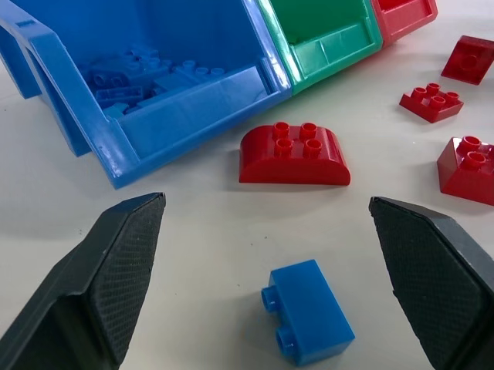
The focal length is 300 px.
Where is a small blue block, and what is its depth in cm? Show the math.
Location: (314, 333)
Edges: (281, 324), (334, 298)
Size in the image = √((334 - 281)² + (324 - 298)²) = 59 px
Real size ≈ 2.1 cm
Depth = focal length × real size / size in the image = 300 × 2.1 / 59 = 10.7 cm
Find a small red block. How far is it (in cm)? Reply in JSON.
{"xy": [471, 61], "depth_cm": 26.3}
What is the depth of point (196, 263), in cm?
13.6
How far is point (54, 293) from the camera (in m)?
0.056
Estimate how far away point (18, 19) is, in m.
0.142
